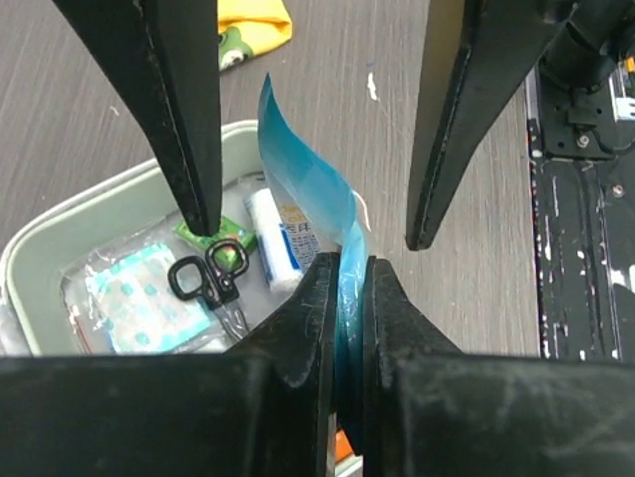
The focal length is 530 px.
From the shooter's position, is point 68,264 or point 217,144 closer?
point 217,144

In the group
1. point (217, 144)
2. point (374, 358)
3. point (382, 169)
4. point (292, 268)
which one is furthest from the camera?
point (382, 169)

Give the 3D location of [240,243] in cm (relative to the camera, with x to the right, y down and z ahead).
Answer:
(-6.1, 0.3, 42.9)

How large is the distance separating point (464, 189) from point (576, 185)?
0.344 feet

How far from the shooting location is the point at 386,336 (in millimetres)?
89

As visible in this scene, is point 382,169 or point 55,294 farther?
point 382,169

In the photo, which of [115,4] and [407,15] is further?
[407,15]

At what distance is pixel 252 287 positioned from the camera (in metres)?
0.443

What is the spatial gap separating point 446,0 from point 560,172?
0.416 metres

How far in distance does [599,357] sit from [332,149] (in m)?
0.288

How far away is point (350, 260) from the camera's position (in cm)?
12.5

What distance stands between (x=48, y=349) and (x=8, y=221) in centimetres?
16.0

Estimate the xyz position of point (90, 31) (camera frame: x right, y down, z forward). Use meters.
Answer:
(-0.040, -0.037, 0.093)

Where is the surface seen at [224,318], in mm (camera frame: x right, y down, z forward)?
(-71, 61, 414)

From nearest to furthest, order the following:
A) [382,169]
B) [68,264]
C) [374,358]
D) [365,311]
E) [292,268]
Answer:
[374,358] < [365,311] < [292,268] < [68,264] < [382,169]

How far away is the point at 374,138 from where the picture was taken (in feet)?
1.599

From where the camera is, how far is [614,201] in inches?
17.88

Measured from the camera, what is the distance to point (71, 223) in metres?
0.396

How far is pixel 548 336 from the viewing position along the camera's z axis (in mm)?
422

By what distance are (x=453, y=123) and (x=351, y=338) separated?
0.163 feet

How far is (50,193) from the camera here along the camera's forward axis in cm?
48.1

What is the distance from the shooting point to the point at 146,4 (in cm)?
8.8

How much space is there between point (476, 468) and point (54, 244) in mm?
426
